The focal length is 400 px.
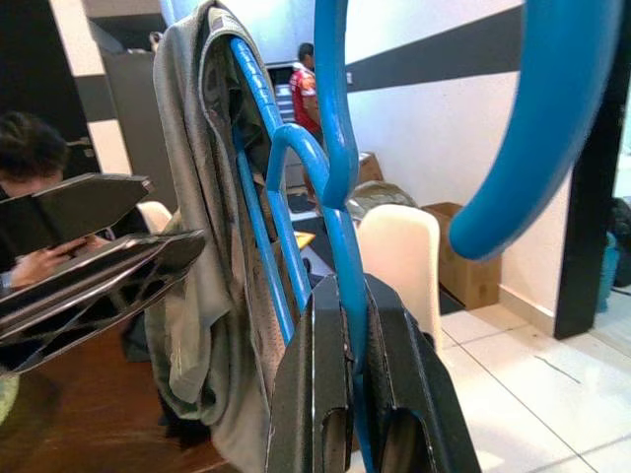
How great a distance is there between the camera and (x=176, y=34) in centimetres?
16.5

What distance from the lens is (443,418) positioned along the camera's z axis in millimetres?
64

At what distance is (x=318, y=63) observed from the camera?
0.233 ft

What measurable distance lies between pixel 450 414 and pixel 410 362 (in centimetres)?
1.0

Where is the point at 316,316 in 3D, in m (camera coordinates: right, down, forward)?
(0.002, 0.017, 0.080)

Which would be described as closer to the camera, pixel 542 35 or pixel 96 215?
pixel 542 35

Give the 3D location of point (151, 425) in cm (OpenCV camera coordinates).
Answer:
(-17.3, 21.3, 44.4)

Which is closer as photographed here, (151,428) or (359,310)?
(359,310)

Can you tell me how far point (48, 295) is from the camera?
11.3 centimetres

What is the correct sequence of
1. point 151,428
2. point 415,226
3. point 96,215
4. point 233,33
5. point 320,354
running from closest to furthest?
1. point 320,354
2. point 233,33
3. point 96,215
4. point 151,428
5. point 415,226

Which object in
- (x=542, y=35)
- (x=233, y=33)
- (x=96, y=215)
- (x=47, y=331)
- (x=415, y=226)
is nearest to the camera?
(x=542, y=35)

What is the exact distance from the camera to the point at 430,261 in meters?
0.787

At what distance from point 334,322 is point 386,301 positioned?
0.042 feet

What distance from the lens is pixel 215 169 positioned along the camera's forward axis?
0.558 ft

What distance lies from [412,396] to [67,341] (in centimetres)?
10.2

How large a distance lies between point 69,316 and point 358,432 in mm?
86

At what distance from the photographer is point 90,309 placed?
0.119m

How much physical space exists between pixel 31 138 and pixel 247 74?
0.967 meters

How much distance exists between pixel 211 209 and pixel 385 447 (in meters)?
0.123

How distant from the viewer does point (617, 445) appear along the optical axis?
0.999 meters

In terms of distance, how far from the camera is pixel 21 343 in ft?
0.380

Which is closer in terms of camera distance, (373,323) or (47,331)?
(373,323)

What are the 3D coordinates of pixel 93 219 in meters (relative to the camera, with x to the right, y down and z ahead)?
(-0.103, -0.006, 0.194)
